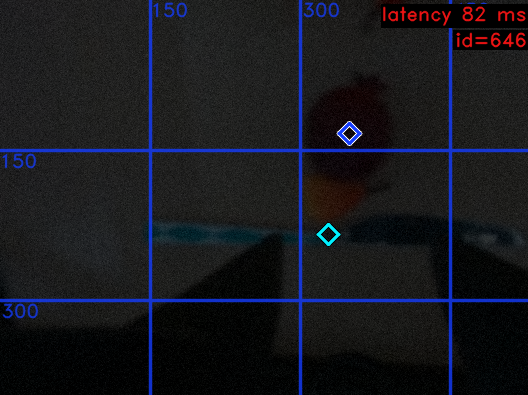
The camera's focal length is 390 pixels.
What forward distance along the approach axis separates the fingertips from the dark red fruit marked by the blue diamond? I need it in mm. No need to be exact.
That'd be 83 mm.
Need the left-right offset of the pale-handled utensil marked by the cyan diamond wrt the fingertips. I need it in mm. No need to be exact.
5 mm left.
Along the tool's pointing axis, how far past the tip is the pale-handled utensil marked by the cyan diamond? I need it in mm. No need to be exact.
Estimated 111 mm.
